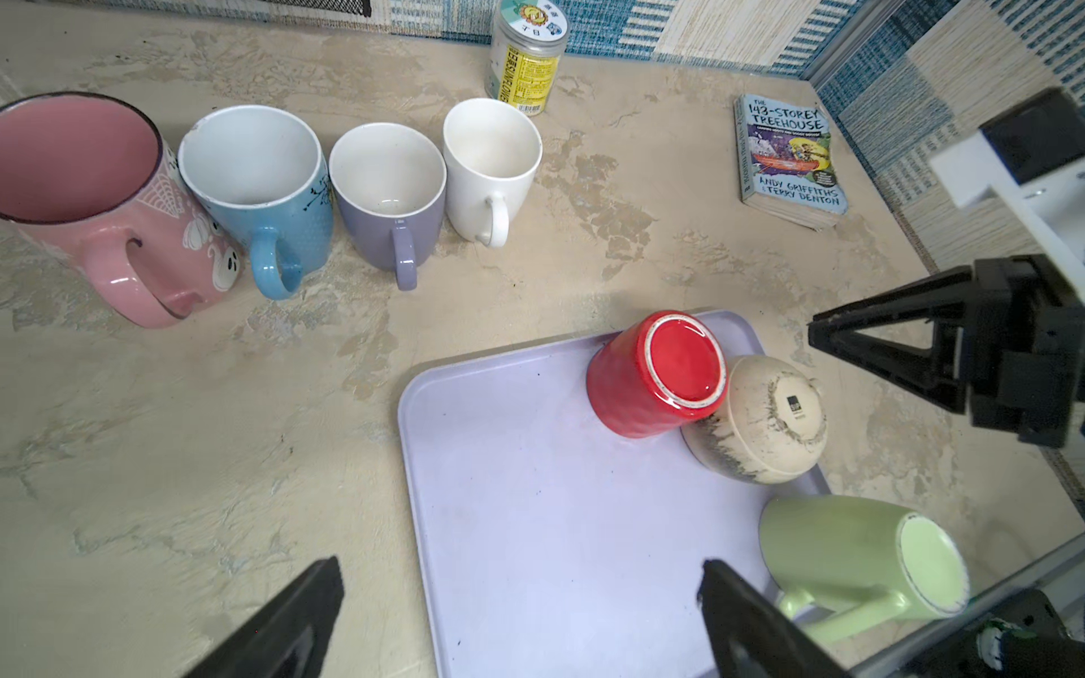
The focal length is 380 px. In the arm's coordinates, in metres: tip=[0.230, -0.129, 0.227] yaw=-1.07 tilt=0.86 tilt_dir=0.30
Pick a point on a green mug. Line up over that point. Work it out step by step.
Green mug: at (851, 552)
Where the gripper would land: (452, 505)
Error right in the picture ≈ 0.279 m
Error up in the picture ≈ -0.031 m
Picture right, in the arm's axes = (cos(yaw), sin(yaw)) = (cos(-1.07), sin(-1.07)) = (0.480, -0.877)
Picture up, in the arm's axes = (-sin(yaw), cos(yaw)) = (0.877, 0.480)
Move = error right * picture right + error up * picture up = 0.279 * (0.480, -0.877) + (-0.031) * (0.877, 0.480) = (0.107, -0.260) m
Goal = tip + move = (0.230, -0.129) + (0.107, -0.260) = (0.337, -0.389) m
Length of the move = sqrt(0.107^2 + (-0.260)^2) = 0.281 m
Lined up already (within 0.02 m)? 0.281 >= 0.02, so no
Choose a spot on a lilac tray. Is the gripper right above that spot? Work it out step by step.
Lilac tray: at (529, 529)
Where the gripper would land: (452, 505)
Error right in the picture ≈ 0.061 m
Error up in the picture ≈ -0.017 m
Picture right, in the arm's axes = (cos(yaw), sin(yaw)) = (cos(-1.07), sin(-1.07)) = (0.480, -0.877)
Picture up, in the arm's axes = (-sin(yaw), cos(yaw)) = (0.877, 0.480)
Move = error right * picture right + error up * picture up = 0.061 * (0.480, -0.877) + (-0.017) * (0.877, 0.480) = (0.014, -0.062) m
Goal = tip + move = (0.230, -0.129) + (0.014, -0.062) = (0.244, -0.191) m
Length of the move = sqrt(0.014^2 + (-0.062)^2) = 0.064 m
Lined up (within 0.02 m)? 0.064 >= 0.02, so no
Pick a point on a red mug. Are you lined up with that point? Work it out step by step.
Red mug: at (656, 377)
Where the gripper would land: (452, 505)
Error right in the picture ≈ 0.138 m
Error up in the picture ≈ 0.082 m
Picture right, in the arm's axes = (cos(yaw), sin(yaw)) = (cos(-1.07), sin(-1.07)) = (0.480, -0.877)
Picture up, in the arm's axes = (-sin(yaw), cos(yaw)) = (0.877, 0.480)
Move = error right * picture right + error up * picture up = 0.138 * (0.480, -0.877) + 0.082 * (0.877, 0.480) = (0.138, -0.082) m
Goal = tip + move = (0.230, -0.129) + (0.138, -0.082) = (0.368, -0.211) m
Length of the move = sqrt(0.138^2 + (-0.082)^2) = 0.161 m
Lined up (within 0.02 m)? 0.161 >= 0.02, so no
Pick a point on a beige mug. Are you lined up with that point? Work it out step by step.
Beige mug: at (764, 419)
Where the gripper would land: (452, 505)
Error right in the picture ≈ 0.225 m
Error up in the picture ≈ 0.055 m
Picture right, in the arm's axes = (cos(yaw), sin(yaw)) = (cos(-1.07), sin(-1.07)) = (0.480, -0.877)
Picture up, in the arm's axes = (-sin(yaw), cos(yaw)) = (0.877, 0.480)
Move = error right * picture right + error up * picture up = 0.225 * (0.480, -0.877) + 0.055 * (0.877, 0.480) = (0.156, -0.171) m
Goal = tip + move = (0.230, -0.129) + (0.156, -0.171) = (0.386, -0.300) m
Length of the move = sqrt(0.156^2 + (-0.171)^2) = 0.231 m
Lined up (within 0.02 m)? 0.231 >= 0.02, so no
